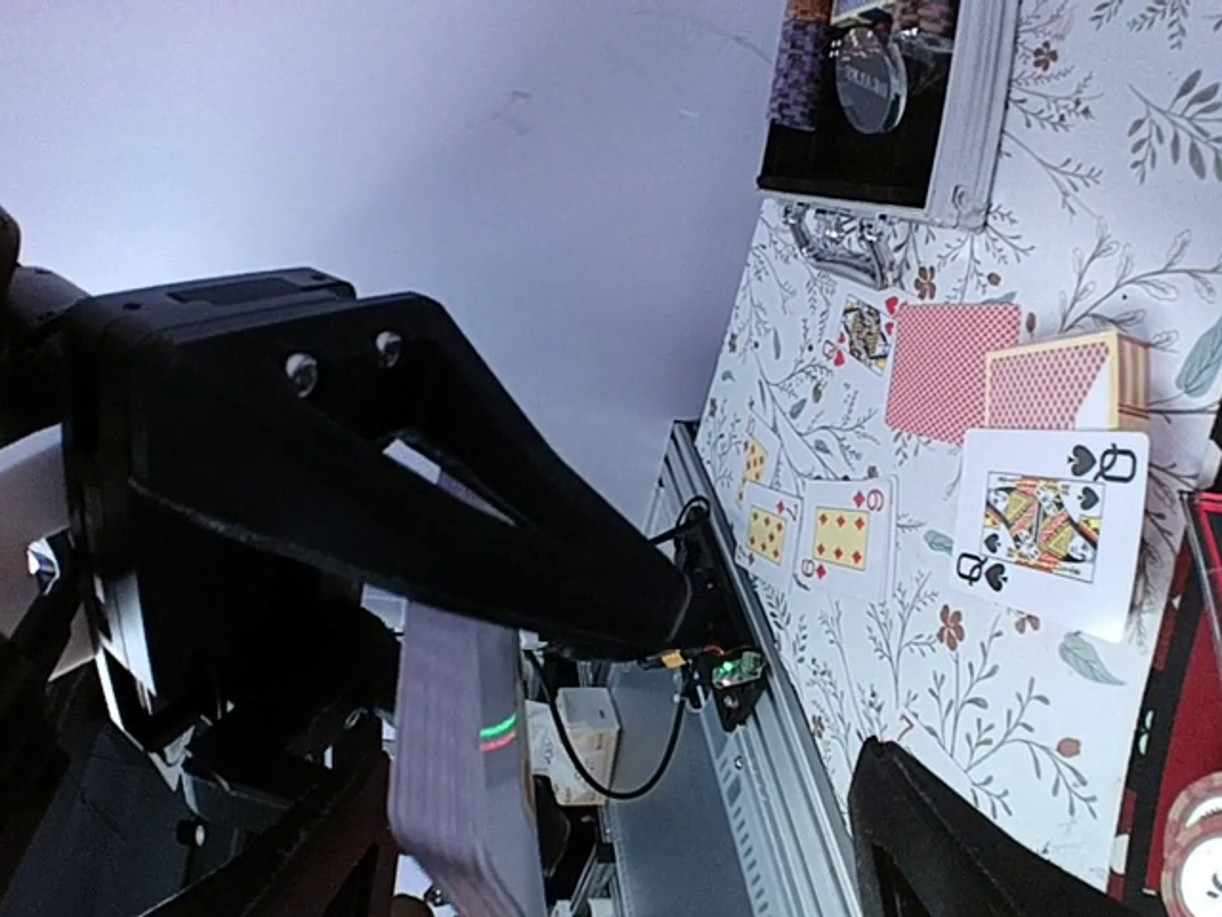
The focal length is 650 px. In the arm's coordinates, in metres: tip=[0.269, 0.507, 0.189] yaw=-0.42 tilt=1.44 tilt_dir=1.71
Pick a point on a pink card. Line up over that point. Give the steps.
Pink card: pixel (944, 342)
Spot straight below the gripper: (1207, 692)
Gap right in the picture ≈ -0.061 m
Gap up in the picture ≈ 0.181 m
Picture right, in the arm's axes = (cos(yaw), sin(yaw)) = (cos(-0.42), sin(-0.42)) = (0.913, -0.408)
Picture up, in the arm's axes = (-sin(yaw), cos(yaw)) = (0.408, 0.913)
Move = gap right × picture right + gap up × picture up = -0.061 × (0.913, -0.408) + 0.181 × (0.408, 0.913) = (0.018, 0.190) m
Target = tip + move = (0.269, 0.507) + (0.018, 0.190) = (0.287, 0.697) m
Distance to move = √(0.018² + 0.190²) = 0.191 m
Lined up before moving (within 0.02 m)? 0.191 ≥ 0.02, so no
